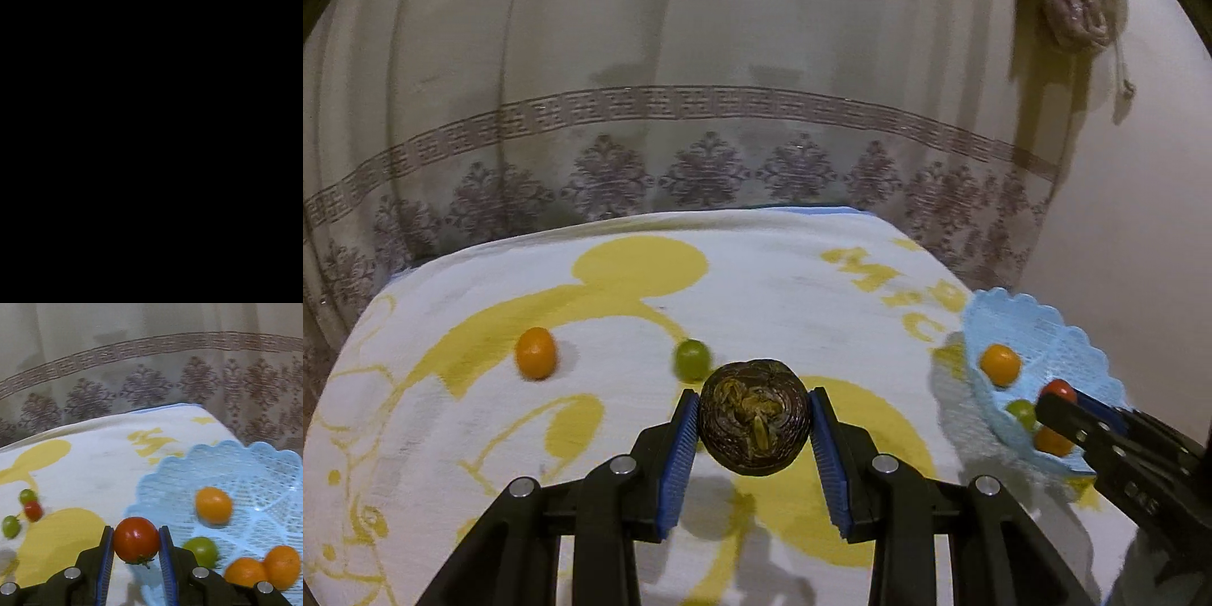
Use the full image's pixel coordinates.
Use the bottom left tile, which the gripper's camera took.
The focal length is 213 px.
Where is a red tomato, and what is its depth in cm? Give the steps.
Pixel: (136, 539)
Opposite edges: (132, 565), (141, 517)
Size in pixels = √((141 - 132)² + (565 - 517)²) = 49 px
Real size ≈ 2.7 cm
Depth = focal length · real size / size in pixels = 213 · 2.7 / 49 = 11.7 cm
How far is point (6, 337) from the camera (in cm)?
39.0
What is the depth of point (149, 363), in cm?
49.9
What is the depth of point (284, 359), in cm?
46.8
